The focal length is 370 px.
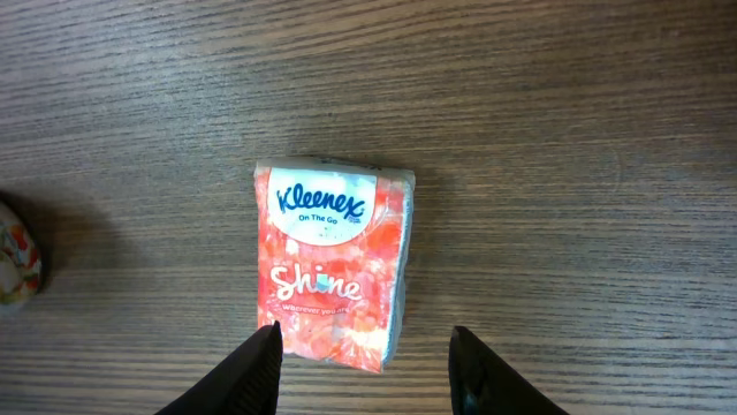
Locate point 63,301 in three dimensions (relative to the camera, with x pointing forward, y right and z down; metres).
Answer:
(0.192, -0.156, 0.049)

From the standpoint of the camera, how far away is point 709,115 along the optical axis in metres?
0.120

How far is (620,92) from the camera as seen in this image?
0.123 meters

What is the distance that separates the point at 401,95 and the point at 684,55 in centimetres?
9.0

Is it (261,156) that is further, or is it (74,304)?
(74,304)

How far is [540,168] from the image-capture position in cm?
13.3

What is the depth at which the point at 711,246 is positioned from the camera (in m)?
0.129

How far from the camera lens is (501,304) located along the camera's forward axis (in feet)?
0.487

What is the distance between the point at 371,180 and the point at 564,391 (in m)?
0.121

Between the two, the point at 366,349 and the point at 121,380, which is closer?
the point at 366,349

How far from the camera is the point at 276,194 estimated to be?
0.125m

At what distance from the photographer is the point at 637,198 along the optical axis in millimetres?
130

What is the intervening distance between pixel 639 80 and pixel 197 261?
186 mm

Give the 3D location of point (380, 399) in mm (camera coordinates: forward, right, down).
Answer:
(170, 7, 88)

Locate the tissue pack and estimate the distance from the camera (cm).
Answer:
(334, 264), 12.9 cm

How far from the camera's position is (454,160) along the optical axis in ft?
0.454

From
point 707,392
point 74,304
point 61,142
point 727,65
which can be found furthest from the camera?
point 74,304

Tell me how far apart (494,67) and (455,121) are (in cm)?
2.2
